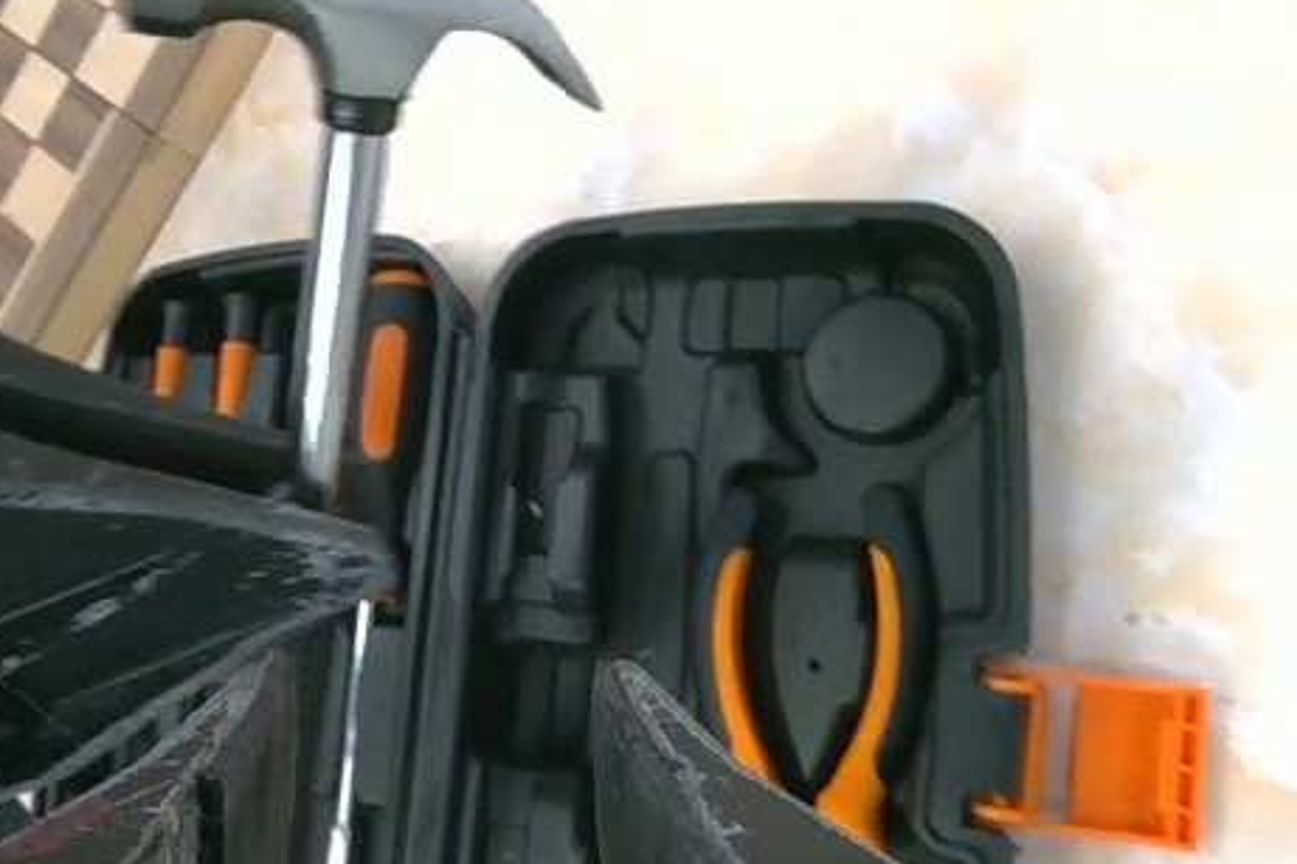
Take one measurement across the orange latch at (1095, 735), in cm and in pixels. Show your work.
Real size ≈ 3.5 cm
Edge pixels: (1083, 833), (1103, 676)
Size in pixels = sqrt((1103 - 1083)^2 + (833 - 676)^2) = 158 px
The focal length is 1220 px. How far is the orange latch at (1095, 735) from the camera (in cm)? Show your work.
Distance = focal length * real size / size in pixels = 1220 * 3.5 / 158 = 27.0 cm
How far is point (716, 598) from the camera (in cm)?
30.2
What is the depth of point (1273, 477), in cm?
27.2
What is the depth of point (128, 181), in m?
0.44
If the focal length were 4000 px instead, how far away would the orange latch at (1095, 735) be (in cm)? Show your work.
Distance = focal length * real size / size in pixels = 4000 * 3.5 / 158 = 88.6 cm
